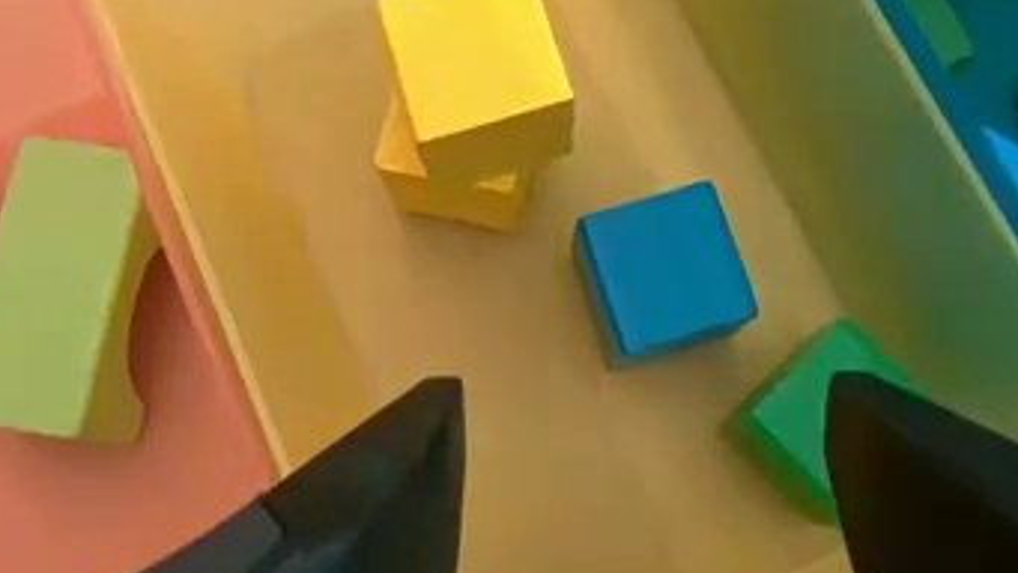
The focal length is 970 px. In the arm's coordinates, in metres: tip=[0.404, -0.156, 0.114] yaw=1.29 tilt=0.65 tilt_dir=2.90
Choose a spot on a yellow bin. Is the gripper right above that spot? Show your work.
Yellow bin: pixel (491, 511)
Going straight down, the gripper lands at: (609, 499)
Error right in the picture ≈ -0.026 m
Error up in the picture ≈ -0.002 m
Picture right, in the arm's axes = (cos(yaw), sin(yaw)) = (cos(1.29), sin(1.29)) = (0.277, 0.961)
Picture up, in the arm's axes = (-sin(yaw), cos(yaw)) = (-0.961, 0.277)
Move = error right × picture right + error up × picture up = -0.026 × (0.277, 0.961) + (-0.002) × (-0.961, 0.277) = (-0.005, -0.026) m
Goal = tip + move = (0.404, -0.156) + (-0.005, -0.026) = (0.399, -0.182) m
Length of the move = √((-0.005)² + (-0.026)²) = 0.026 m
Lined up (within 0.02 m)? 0.026 ≥ 0.02, so no
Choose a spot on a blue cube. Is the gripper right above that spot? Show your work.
Blue cube: pixel (661, 273)
Going straight down, the gripper lands at: (609, 499)
Error right in the picture ≈ 0.010 m
Error up in the picture ≈ 0.042 m
Picture right, in the arm's axes = (cos(yaw), sin(yaw)) = (cos(1.29), sin(1.29)) = (0.277, 0.961)
Picture up, in the arm's axes = (-sin(yaw), cos(yaw)) = (-0.961, 0.277)
Move = error right × picture right + error up × picture up = 0.010 × (0.277, 0.961) + 0.042 × (-0.961, 0.277) = (-0.038, 0.021) m
Goal = tip + move = (0.404, -0.156) + (-0.038, 0.021) = (0.366, -0.135) m
Length of the move = √((-0.038)² + 0.021²) = 0.043 m
Lined up (within 0.02 m)? 0.043 ≥ 0.02, so no
